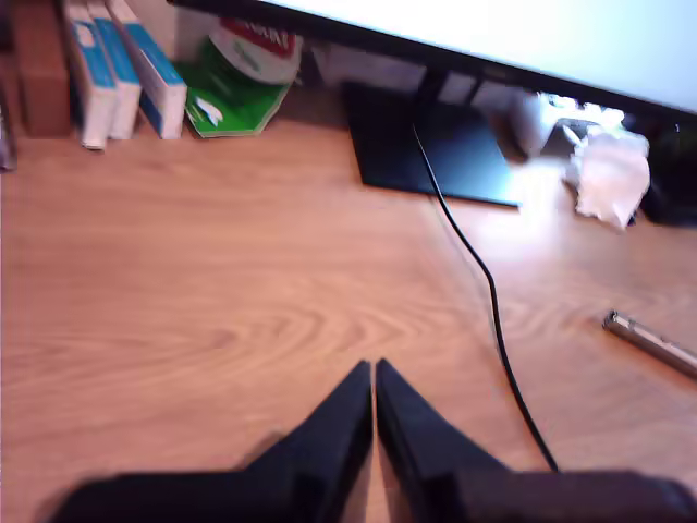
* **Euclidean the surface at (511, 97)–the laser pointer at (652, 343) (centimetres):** 36.8
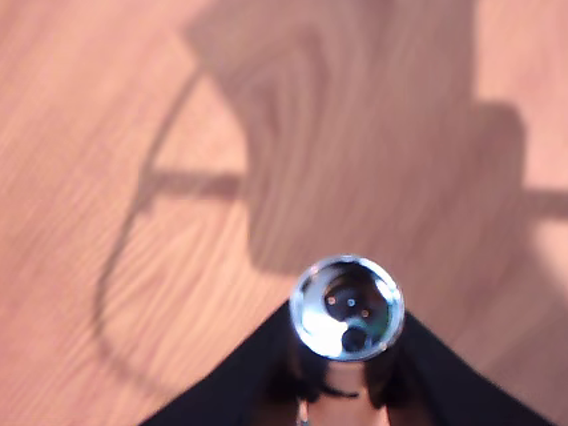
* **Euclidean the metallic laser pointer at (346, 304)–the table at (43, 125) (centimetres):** 21.3
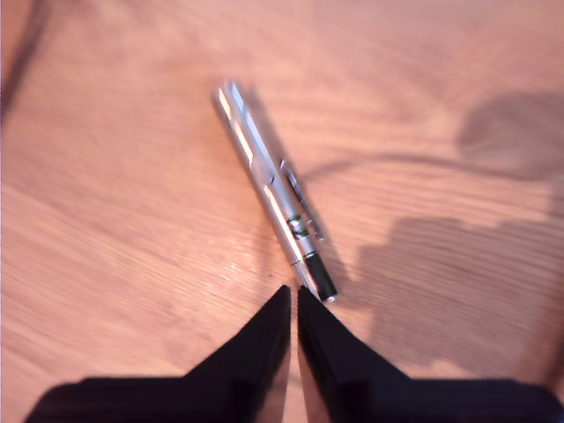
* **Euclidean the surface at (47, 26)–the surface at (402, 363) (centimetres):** 25.9
